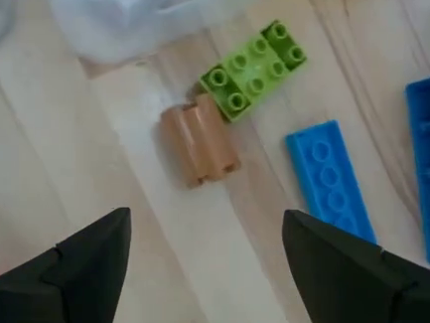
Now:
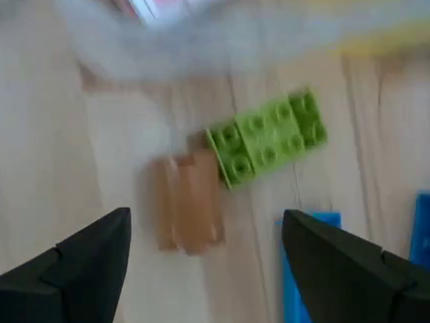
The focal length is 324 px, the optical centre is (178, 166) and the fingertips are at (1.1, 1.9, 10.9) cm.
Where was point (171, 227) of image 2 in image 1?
[191, 162]
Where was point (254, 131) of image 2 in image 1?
[239, 69]
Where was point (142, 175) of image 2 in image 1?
[156, 131]
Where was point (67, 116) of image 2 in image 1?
[80, 102]
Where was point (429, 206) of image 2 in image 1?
[418, 94]
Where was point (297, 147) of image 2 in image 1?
[281, 72]
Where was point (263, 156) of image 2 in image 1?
[253, 87]
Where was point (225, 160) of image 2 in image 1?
[222, 99]
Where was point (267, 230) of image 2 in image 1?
[276, 150]
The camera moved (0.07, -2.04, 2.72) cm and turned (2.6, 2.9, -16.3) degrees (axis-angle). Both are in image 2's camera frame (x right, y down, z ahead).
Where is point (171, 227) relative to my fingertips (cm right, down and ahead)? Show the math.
In image 1: (191, 162)
Lens distortion: small
Without the rotation = (191, 162) rotated by (-2.6, -2.9, 16.3) degrees = (173, 178)
Disparity in y = 178 - 227 = -49 px
Pixels from centre = 178 - 166 = 12 px
Depth = (focal length * move down - pixels from centre * move ahead) / disparity = (324 * (-2.04) - 12 * 2.72) / (-49) = (-660.96 - 32.64) / (-49) = -693.6 / (-49) = 14.2 cm
Right of the camera = (x - centre x) * depth / focal length = (171 - 178) * 14.2 / 324 = -0.3 cm
Down from the camera = (y - centre y) * depth / focal length = (227 - 166) * 14.2 / 324 = 2.7 cm
From the fingertips = (right, down, depth) - fingertips = (-0.3, 2.7, 14.2) - (1.1, 1.9, 10.9) = (-1.4, 0.8, 3.3) cm
Between the fingers? no
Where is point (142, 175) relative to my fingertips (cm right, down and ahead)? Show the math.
In image 1: (156, 131)
Lens distortion: small
Without the rotation = (156, 131) rotated by (-2.6, -2.9, 16.3) degrees = (148, 138)
Disparity in y = 138 - 175 = -37 px
Pixels from centre = 138 - 166 = -28 px
Depth = (focal length * move down - pixels from centre * move ahead) / disparity = (324 * (-2.04) - (-28) * 2.72) / (-37) = (-660.96 - (-76.16)) / (-37) = -584.8 / (-37) = 15.8 cm
Right of the camera = (x - centre x) * depth / focal length = (142 - 178) * 15.8 / 324 = -1.8 cm
Down from the camera = (y - centre y) * depth / focal length = (175 - 166) * 15.8 / 324 = 0.4 cm
From the fingertips = (right, down, depth) - fingertips = (-1.8, 0.4, 15.8) - (1.1, 1.9, 10.9) = (-2.9, -1.5, 4.9) cm
Between the fingers? no
